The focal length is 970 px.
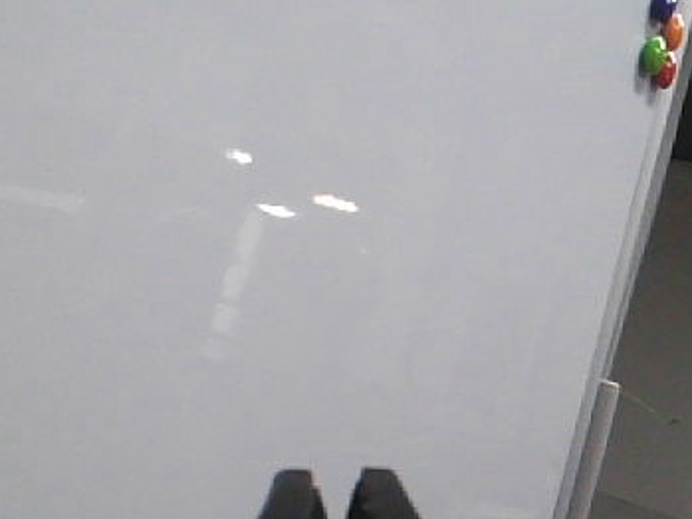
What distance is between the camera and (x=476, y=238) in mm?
599

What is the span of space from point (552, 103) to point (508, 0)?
0.099 meters

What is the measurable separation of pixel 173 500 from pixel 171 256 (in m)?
0.104

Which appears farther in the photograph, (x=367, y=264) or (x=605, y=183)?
(x=605, y=183)

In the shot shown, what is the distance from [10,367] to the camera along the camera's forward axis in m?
0.329

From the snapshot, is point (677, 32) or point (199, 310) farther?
point (677, 32)

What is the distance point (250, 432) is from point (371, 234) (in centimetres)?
12.3

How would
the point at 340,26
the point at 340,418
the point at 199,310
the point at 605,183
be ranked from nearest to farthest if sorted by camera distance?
the point at 199,310
the point at 340,26
the point at 340,418
the point at 605,183

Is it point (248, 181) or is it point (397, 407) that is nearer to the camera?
point (248, 181)

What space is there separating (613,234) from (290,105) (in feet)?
1.425

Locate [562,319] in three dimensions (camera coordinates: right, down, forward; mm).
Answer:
(160, 45, 727)

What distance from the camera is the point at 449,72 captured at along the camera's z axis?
1.795 ft

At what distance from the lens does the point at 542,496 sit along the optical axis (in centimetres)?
73.7

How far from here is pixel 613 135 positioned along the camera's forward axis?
2.514 feet

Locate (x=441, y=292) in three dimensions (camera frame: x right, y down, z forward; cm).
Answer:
(5.5, 1.9, 56.9)

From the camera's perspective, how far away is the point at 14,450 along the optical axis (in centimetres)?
33.5

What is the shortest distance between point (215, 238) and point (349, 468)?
0.569 ft

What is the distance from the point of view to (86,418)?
1.178ft

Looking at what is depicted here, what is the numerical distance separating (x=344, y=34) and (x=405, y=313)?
0.527 feet

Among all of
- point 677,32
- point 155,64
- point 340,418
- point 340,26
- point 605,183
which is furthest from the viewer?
point 677,32

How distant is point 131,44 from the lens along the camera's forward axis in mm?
358

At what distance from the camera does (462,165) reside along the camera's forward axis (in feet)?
1.882

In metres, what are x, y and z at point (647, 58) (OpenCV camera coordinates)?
(0.249, -0.166, 0.812)
